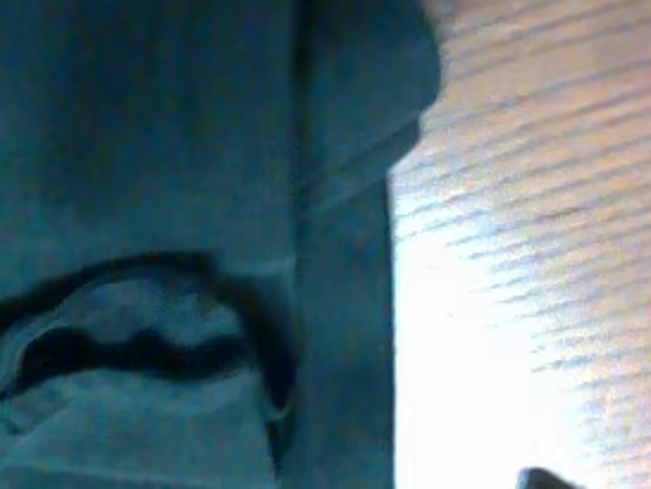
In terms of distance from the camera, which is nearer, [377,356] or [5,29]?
[5,29]

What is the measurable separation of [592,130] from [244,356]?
0.07 metres

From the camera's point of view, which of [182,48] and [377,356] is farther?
[377,356]

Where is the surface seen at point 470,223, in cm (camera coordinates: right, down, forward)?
(2.7, -0.4, 15.2)

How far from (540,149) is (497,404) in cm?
5.8

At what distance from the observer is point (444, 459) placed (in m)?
0.18

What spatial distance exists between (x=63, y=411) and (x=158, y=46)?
8.0 centimetres

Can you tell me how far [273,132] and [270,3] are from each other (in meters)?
0.02

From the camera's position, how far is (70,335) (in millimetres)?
146

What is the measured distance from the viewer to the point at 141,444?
16.3cm

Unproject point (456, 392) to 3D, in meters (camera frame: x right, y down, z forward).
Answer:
(0.027, 0.032, 0.171)

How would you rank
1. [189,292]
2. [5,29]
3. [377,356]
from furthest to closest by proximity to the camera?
[377,356]
[189,292]
[5,29]

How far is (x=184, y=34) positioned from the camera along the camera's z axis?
4.74 inches

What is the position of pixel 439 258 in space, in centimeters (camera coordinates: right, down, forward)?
(2.2, 0.3, 15.6)

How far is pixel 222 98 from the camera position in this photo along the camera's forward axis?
0.12 m

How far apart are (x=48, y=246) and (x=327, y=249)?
0.05m

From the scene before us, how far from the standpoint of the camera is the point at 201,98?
12.2 centimetres

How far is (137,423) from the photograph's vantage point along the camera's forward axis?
0.521ft

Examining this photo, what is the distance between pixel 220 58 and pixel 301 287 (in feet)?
0.16

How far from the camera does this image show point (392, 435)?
17.6cm

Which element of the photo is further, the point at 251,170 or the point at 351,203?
the point at 351,203

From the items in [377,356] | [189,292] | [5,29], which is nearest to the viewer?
[5,29]

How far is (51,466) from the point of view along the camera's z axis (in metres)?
0.17
